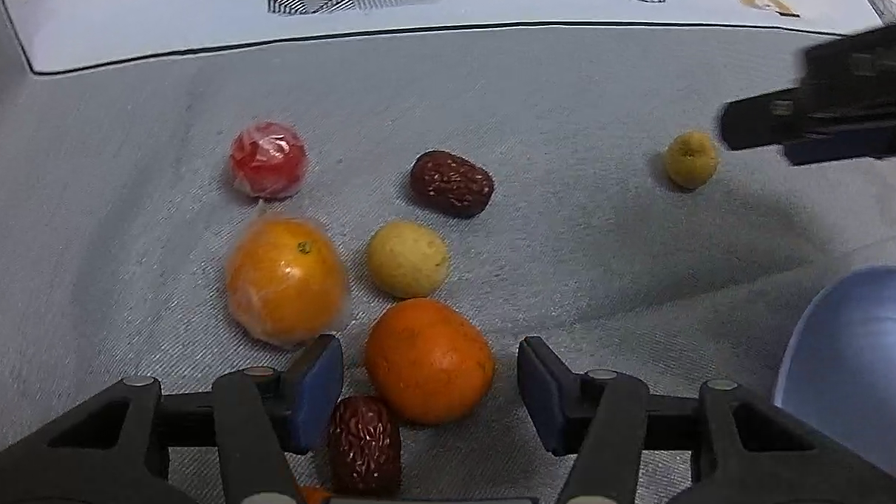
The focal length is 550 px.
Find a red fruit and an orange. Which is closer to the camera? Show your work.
Red fruit: pixel (267, 156), depth ≈ 20.0 cm
Orange: pixel (432, 366), depth ≈ 13.5 cm
Depths: 13.5 < 20.0
Closer: orange
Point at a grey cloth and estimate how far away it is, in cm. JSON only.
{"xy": [45, 229], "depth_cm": 18.9}
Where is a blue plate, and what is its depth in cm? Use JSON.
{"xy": [871, 349], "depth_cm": 16.8}
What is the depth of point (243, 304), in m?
0.15
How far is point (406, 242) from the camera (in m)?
0.18
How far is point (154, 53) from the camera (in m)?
0.28
